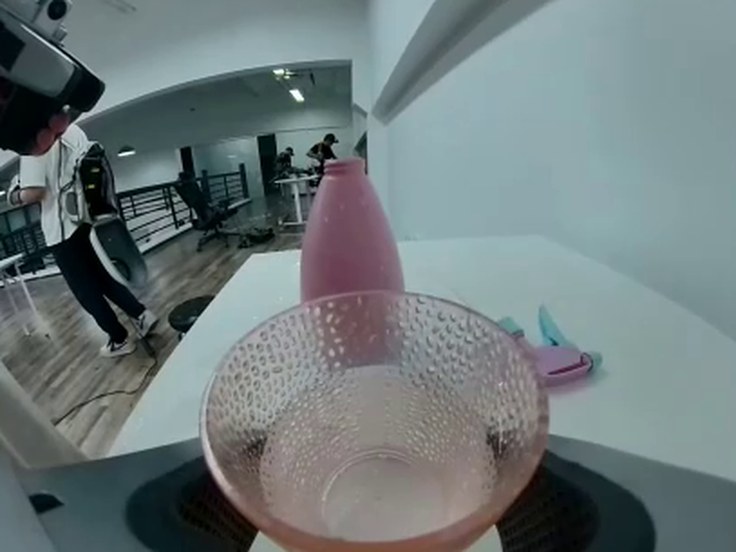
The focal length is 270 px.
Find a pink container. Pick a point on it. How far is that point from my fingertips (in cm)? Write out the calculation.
Where the fingertips would meet: pixel (359, 427), depth ≈ 10.7 cm
Pink container: pixel (349, 243), depth ≈ 17.3 cm
Ahead = object depth - fingertip depth = 17.3 - 10.7 = 6.6 cm
Right of the fingertips ≈ -1.0 cm
Down from the fingertips ≈ -8.8 cm
Straight-line distance = √(ahead² + right² + down²) = √(6.6² + (-1.0)² + (-8.8)²) = 11.0 cm
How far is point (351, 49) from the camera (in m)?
2.504
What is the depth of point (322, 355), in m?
0.092
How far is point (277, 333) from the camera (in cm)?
8.3
